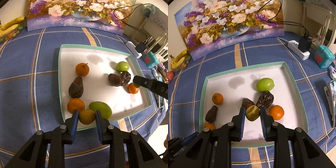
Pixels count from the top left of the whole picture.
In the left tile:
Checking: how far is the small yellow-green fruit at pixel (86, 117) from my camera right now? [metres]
0.105 m
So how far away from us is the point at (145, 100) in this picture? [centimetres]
22.5 cm
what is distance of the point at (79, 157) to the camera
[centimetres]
11.7 cm
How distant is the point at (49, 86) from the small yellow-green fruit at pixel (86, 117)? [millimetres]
121 mm
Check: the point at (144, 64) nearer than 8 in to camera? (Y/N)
N
